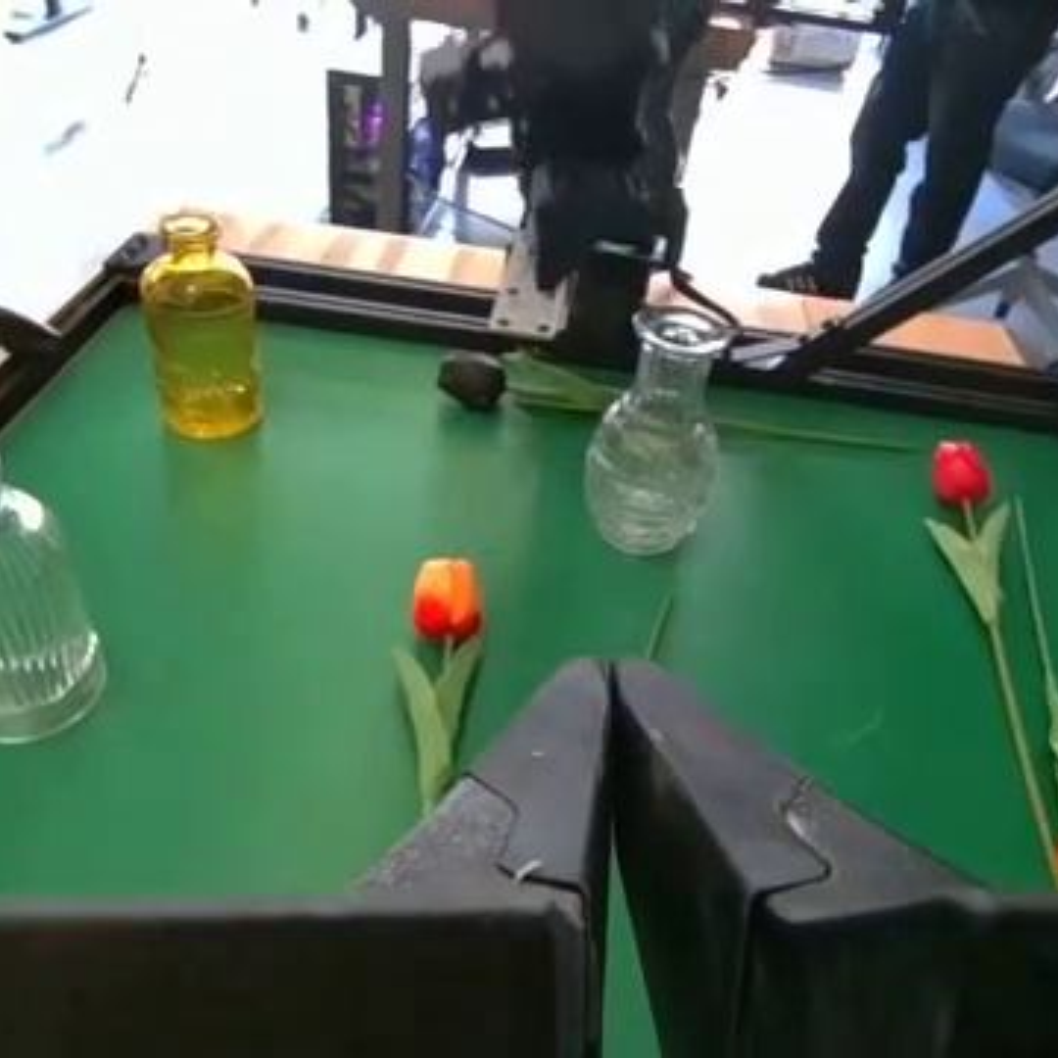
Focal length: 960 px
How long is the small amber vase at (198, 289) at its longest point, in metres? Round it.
0.13 m

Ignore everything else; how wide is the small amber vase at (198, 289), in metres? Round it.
0.06 m

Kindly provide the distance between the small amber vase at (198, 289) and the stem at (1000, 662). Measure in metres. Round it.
0.49 m

